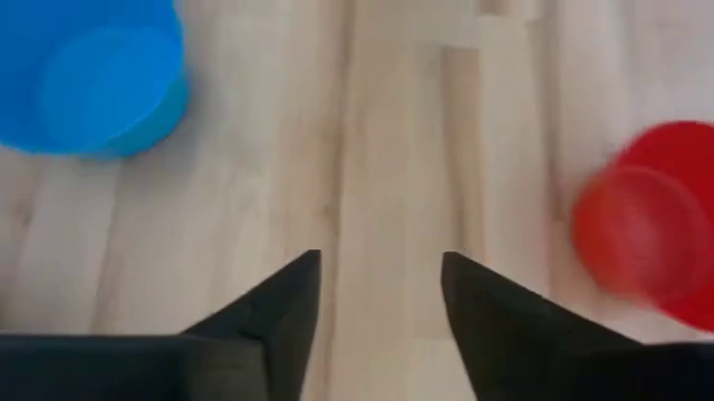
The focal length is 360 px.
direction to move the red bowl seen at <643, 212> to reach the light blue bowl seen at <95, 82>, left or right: left
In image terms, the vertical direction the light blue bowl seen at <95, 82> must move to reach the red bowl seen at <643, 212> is down.
